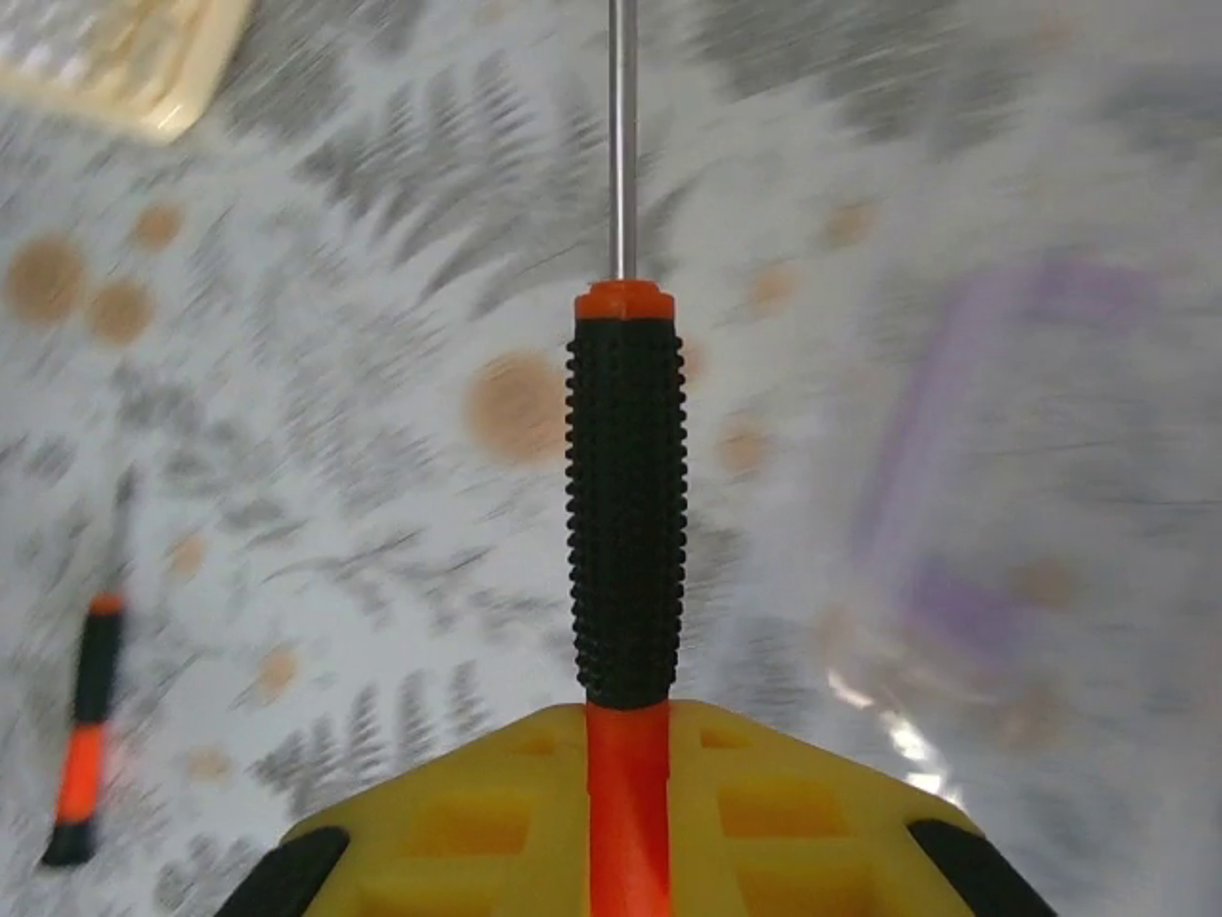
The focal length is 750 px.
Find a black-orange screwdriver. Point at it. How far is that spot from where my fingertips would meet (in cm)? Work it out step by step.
Where the fingertips would meet: pixel (626, 742), depth ≈ 9.3 cm
Black-orange screwdriver: pixel (69, 849), depth ≈ 26.4 cm
Forward = object depth - fingertip depth = 26.4 - 9.3 = 17.1 cm
Right of the fingertips ≈ -19.7 cm
Down from the fingertips ≈ 10.4 cm
Straight-line distance = sqrt(forward^2 + right^2 + down^2) = sqrt(17.1^2 + (-19.7)^2 + 10.4^2) = 28.1 cm
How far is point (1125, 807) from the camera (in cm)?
22.3
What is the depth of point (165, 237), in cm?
30.2
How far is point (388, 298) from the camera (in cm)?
28.3
